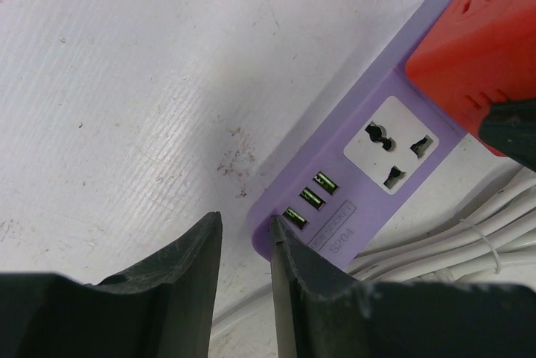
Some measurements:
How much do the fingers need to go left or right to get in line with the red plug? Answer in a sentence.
Centering the tool tip on the red plug calls for a sideways translation of 0.071 metres right.
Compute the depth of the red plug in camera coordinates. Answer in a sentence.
The camera sees the red plug at a depth of 0.089 metres.
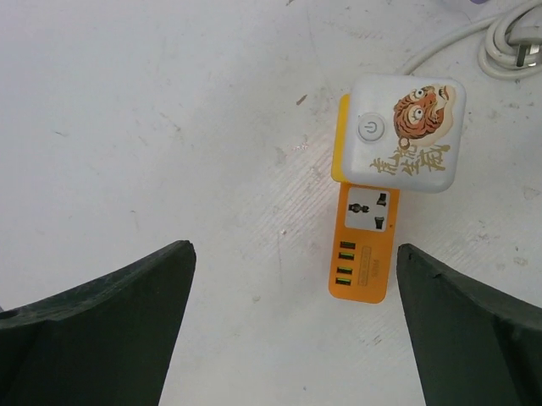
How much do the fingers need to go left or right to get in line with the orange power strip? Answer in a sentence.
Centering the tool tip on the orange power strip calls for a sideways translation of 0.054 metres right.
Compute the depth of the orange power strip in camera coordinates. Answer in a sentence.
The camera sees the orange power strip at a depth of 0.302 metres.
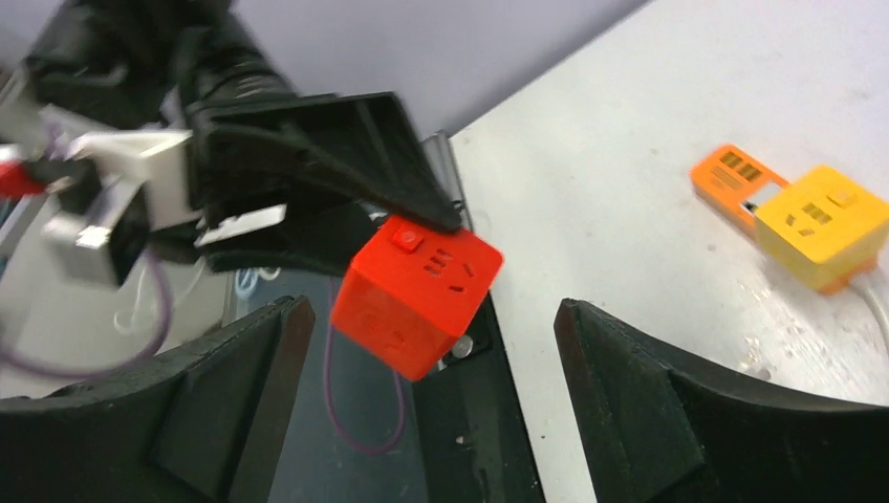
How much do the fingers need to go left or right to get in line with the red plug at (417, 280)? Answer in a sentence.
Centering the tool tip on the red plug at (417, 280) calls for a sideways translation of 0.007 metres left.
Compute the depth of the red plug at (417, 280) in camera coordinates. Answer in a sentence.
The camera sees the red plug at (417, 280) at a depth of 0.204 metres.
